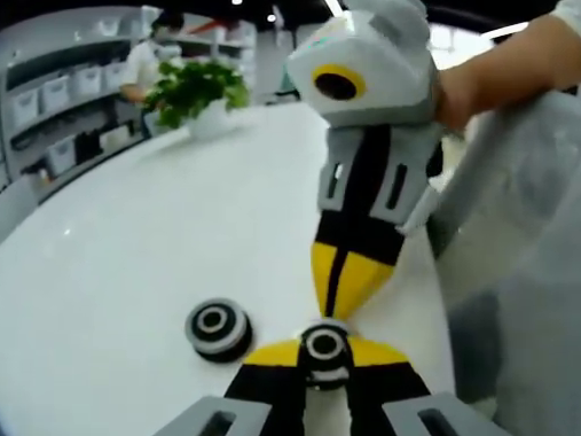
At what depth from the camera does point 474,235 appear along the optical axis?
17.6 centimetres

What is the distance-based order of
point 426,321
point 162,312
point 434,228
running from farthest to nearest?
point 434,228 → point 162,312 → point 426,321

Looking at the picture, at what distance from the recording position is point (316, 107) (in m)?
0.14

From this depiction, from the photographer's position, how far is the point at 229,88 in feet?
2.21

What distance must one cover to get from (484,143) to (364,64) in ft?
0.60

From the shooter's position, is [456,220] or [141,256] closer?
[456,220]

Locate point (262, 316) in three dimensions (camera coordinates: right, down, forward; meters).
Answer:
(-0.021, 0.069, 0.163)

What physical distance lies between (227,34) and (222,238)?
422.8cm

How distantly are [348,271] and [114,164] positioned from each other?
3.225 ft

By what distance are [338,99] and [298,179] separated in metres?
0.25

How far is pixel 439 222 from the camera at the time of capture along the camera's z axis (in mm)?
229

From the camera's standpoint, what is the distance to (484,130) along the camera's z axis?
7.05 inches

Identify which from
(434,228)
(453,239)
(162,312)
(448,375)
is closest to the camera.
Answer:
(448,375)

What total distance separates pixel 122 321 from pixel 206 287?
89 mm

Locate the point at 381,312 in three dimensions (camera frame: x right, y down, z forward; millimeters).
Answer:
(62, 66, 153)

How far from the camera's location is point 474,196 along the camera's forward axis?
189mm

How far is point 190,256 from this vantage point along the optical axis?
0.759 feet

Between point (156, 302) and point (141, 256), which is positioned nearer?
point (156, 302)

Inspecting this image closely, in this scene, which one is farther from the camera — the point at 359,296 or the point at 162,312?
the point at 162,312

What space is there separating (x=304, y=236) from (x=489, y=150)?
21.1 centimetres

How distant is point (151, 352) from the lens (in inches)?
5.38

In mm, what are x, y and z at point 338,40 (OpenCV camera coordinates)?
(19, -79, 86)

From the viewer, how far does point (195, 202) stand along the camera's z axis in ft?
1.11
